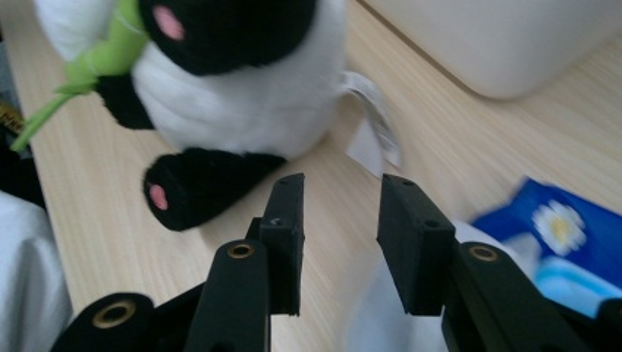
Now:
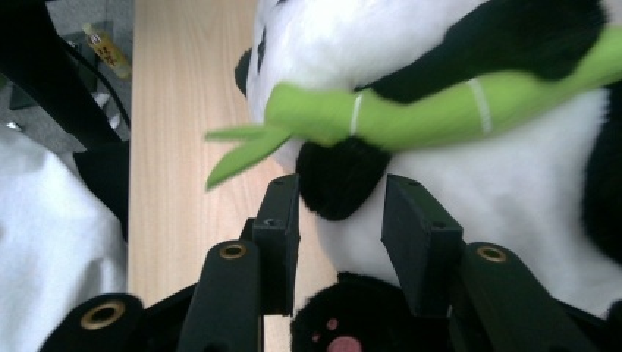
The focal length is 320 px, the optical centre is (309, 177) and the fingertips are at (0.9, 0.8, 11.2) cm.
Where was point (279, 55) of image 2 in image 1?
out of view
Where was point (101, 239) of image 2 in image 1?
[28, 224]
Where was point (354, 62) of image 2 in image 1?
out of view
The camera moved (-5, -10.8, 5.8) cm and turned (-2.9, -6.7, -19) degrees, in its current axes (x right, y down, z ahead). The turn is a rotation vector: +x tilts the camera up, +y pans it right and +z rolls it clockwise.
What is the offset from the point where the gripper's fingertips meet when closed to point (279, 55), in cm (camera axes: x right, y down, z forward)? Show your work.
In image 1: out of view, so can't triangulate
Estimated depth: about 13.3 cm
Right of the camera = (x - centre x) * depth / focal length = (279 - 309) * 13.3 / 320 = -1.2 cm
Down from the camera = (y - centre y) * depth / focal length = (55 - 177) * 13.3 / 320 = -5.1 cm
From the fingertips = (right, down, depth) - fingertips = (-1.2, -5.1, 13.3) - (0.9, 0.8, 11.2) = (-2.1, -5.9, 2.1) cm
Would the fingertips close on that exact spot? no
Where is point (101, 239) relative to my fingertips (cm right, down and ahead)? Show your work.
In image 1: (28, 224)
Lens distortion: small
Corrected for the turn = (28, 224) rotated by (2.9, 6.7, 19) degrees = (90, 125)
Parallax in y = 125 - 239 = -114 px
Pixels from centre = 125 - 177 = -52 px
Depth = (focal length * move down - pixels from centre * move ahead) / parallax = (320 * (-10.8) - (-52) * 5.8) / (-114) = (-3456 - (-301.6)) / (-114) = -3154.4 / (-114) = 27.7 cm
Right of the camera: about -18.2 cm
Down from the camera: about 5.5 cm
From the fingertips = (right, down, depth) - fingertips = (-18.2, 5.5, 27.7) - (0.9, 0.8, 11.2) = (-19.1, 4.7, 16.5) cm
Would the fingertips close on that exact spot? no
